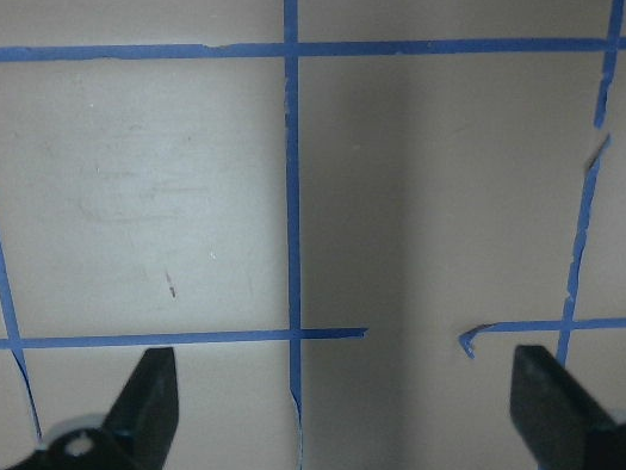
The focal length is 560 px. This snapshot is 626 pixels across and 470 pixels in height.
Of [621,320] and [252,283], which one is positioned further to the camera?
[621,320]

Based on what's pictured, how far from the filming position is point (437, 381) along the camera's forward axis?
512 mm

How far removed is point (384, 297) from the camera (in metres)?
0.479

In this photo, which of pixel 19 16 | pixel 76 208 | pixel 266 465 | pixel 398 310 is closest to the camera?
pixel 19 16

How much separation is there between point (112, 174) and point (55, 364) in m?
0.183

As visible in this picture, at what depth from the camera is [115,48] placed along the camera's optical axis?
0.396 meters

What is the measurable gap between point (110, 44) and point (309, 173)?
173mm

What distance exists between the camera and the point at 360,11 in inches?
15.63

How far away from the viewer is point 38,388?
1.613 feet

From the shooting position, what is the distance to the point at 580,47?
1.359ft

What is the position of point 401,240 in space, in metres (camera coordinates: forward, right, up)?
(0.461, 0.073, -0.004)

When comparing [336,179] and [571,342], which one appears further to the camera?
[571,342]

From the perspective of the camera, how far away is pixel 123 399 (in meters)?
0.117

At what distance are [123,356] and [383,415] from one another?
24.1cm

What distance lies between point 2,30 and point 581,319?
1.698 feet

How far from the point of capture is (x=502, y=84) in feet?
1.380

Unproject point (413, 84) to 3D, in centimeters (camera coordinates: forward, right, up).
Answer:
(41.7, 7.5, 11.3)

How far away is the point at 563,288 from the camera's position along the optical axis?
1.592ft

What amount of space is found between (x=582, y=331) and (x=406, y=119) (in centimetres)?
25.3

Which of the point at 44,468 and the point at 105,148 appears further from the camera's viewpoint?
the point at 105,148

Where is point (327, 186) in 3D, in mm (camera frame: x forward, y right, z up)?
(442, 11, 38)

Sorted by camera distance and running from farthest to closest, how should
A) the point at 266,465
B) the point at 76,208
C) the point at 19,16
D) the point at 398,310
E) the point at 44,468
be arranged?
the point at 266,465
the point at 398,310
the point at 76,208
the point at 19,16
the point at 44,468

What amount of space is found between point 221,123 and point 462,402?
1.091ft
